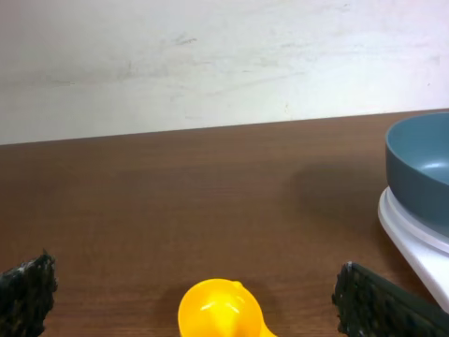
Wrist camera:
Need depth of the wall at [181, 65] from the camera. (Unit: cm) 56.2
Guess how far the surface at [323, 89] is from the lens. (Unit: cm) 59.8
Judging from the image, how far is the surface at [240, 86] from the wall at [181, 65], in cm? 11.9
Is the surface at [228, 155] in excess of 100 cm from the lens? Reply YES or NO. NO
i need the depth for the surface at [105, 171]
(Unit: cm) 49.5
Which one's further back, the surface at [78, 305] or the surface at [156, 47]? surface at [156, 47]
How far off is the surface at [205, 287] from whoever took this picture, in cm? 25.6
